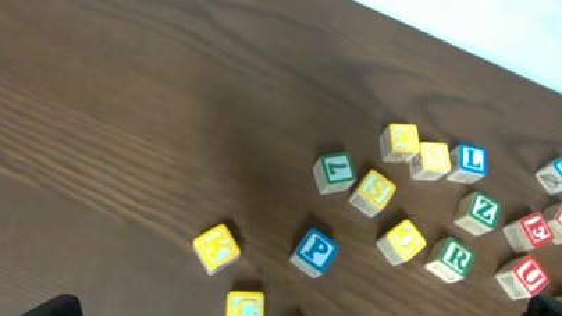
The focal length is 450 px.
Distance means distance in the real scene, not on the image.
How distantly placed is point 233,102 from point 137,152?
10.8 cm

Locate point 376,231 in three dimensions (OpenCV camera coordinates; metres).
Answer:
(0.094, 0.073, 0.442)

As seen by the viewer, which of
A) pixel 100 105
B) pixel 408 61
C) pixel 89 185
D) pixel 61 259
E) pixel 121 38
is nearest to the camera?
pixel 61 259

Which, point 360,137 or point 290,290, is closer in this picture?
point 290,290

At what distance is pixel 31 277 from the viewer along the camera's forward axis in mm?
378

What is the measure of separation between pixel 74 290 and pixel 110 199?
0.082 meters

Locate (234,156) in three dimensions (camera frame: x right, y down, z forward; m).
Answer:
(-0.046, -0.001, 0.448)

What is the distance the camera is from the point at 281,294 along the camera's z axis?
0.405 metres

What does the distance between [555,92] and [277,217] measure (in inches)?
15.46

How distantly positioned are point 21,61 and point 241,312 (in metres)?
0.323

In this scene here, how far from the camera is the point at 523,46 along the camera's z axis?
517mm

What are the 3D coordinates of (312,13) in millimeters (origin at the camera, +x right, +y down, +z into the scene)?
(37, -171, 533)

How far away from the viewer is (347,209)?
1.462ft

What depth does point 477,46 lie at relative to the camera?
1.780 ft

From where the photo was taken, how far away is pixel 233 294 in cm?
37.0

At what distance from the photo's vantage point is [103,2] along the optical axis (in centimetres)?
49.2

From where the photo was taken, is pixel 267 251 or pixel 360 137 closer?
pixel 267 251

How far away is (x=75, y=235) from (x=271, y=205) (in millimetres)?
175

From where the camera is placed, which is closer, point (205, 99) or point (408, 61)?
point (205, 99)

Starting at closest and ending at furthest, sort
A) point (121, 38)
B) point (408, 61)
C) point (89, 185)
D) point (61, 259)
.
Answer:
1. point (61, 259)
2. point (89, 185)
3. point (121, 38)
4. point (408, 61)

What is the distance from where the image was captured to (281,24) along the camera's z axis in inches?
20.47

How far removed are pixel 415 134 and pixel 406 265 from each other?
131 mm

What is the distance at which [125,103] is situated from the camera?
45.2 centimetres
